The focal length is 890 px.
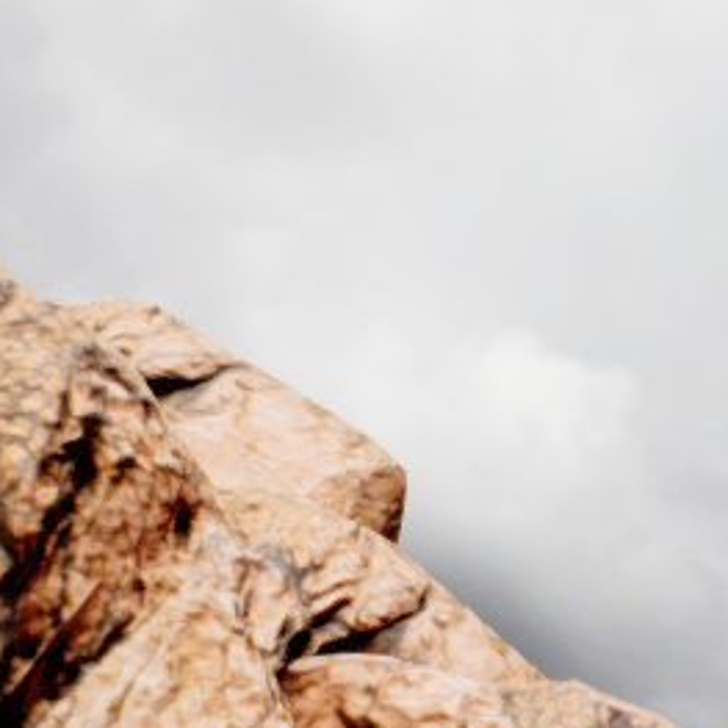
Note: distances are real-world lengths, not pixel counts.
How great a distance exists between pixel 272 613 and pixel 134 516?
25.8 feet

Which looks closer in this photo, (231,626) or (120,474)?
(120,474)

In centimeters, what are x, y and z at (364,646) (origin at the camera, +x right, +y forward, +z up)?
(18, 3688, -1208)

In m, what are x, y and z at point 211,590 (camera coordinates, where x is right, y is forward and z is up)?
(-4.96, 31.09, -7.97)

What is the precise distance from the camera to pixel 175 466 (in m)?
30.6

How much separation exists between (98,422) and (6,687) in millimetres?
7677

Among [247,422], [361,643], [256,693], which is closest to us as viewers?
[256,693]

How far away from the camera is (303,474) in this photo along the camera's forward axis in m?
67.3

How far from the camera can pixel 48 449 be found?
2583cm

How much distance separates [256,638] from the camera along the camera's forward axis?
108 feet

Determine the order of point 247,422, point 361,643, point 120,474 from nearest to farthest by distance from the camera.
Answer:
point 120,474
point 361,643
point 247,422

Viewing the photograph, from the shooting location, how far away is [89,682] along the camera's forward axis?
86.9 feet

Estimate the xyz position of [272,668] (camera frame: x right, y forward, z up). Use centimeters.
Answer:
(-320, 3316, -1154)

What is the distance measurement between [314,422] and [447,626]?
114 ft

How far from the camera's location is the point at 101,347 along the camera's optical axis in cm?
2909

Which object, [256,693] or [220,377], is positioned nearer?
[256,693]

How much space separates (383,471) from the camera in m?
70.3

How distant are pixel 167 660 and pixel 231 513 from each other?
8007mm

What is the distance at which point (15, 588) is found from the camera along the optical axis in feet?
81.4

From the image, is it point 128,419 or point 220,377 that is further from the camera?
point 220,377

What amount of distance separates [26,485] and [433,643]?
19757mm

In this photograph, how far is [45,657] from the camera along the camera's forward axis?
84.2 ft

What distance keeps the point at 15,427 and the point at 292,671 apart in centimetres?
1408
